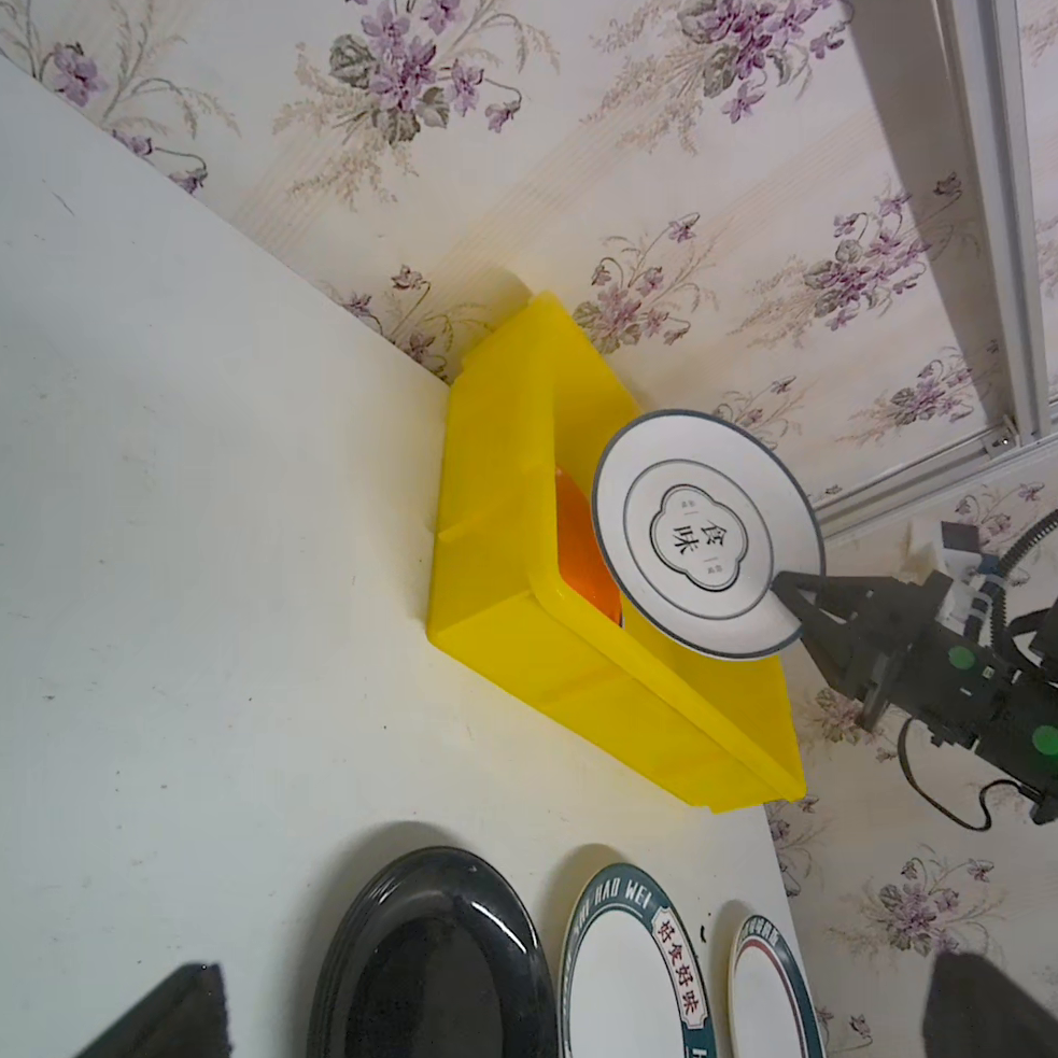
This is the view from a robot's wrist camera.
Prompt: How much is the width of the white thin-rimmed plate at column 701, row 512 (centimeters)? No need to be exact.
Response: about 17cm

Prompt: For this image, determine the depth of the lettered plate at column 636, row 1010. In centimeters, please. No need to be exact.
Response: about 46cm

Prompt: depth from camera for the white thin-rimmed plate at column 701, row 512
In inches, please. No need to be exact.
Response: about 20in

